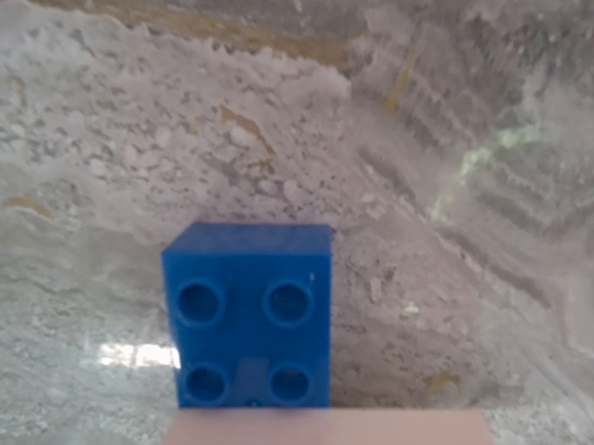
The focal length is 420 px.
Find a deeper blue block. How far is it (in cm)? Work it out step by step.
Location: (246, 276)
Opposite edges: (169, 315), (330, 315)
Span in the image = 330 − 169 = 161 px
Physical span ≈ 3.1 cm
Distance = focal length × physical span / span in the image = 420 × 3.1 / 161 = 8.1 cm
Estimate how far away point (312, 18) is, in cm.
8.4
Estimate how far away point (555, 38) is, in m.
0.086
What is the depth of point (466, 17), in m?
0.085
